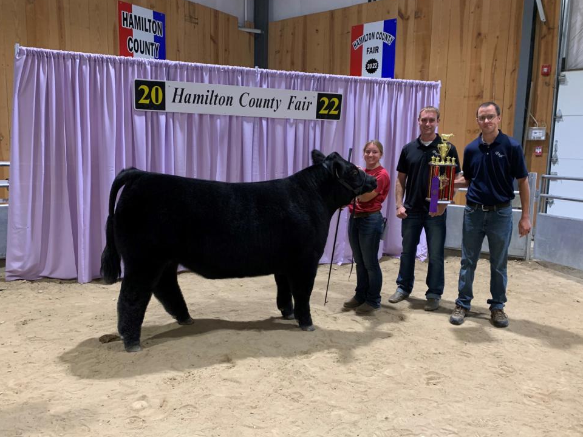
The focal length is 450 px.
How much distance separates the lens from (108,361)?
9.12 ft

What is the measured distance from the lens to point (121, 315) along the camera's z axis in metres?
2.85

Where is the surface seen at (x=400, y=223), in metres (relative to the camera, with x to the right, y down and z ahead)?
(1.40, 0.06, 5.86)

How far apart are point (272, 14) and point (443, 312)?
680 cm

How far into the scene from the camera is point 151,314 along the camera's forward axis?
367 centimetres

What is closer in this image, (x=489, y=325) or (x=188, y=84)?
(x=489, y=325)

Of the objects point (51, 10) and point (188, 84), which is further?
point (51, 10)

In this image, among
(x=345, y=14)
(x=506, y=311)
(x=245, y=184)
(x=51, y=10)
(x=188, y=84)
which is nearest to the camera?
(x=245, y=184)

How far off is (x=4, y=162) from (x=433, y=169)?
4.18m

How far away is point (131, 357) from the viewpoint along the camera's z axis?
9.27 ft

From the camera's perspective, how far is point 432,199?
137 inches

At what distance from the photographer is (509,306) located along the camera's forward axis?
404cm

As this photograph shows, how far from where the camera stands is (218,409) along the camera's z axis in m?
2.27

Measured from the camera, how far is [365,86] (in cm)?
553

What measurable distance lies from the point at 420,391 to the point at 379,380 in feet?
0.79

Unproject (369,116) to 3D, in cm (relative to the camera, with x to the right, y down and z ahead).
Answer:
(96, -126, 561)

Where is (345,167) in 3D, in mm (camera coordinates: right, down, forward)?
(380, -359, 3216)

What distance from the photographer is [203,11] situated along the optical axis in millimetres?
7634

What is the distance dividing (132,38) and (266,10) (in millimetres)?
2820

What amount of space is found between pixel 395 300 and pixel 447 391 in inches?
61.0

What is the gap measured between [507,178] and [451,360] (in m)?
1.38

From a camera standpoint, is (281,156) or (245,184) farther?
(281,156)

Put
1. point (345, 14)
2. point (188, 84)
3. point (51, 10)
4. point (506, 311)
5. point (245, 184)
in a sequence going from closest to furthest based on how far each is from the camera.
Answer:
point (245, 184) < point (506, 311) < point (188, 84) < point (51, 10) < point (345, 14)
